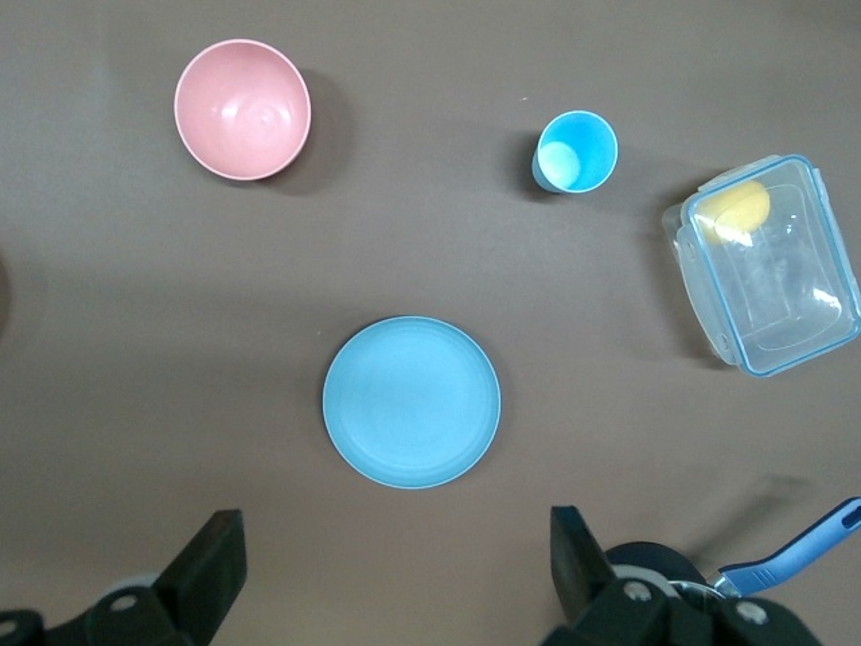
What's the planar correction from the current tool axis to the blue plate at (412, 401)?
Left: 0.010 metres and down: 0.080 metres
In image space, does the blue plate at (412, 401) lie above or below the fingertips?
Above
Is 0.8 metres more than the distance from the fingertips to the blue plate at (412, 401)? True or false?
True
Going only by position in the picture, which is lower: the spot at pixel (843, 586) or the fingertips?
The spot at pixel (843, 586)
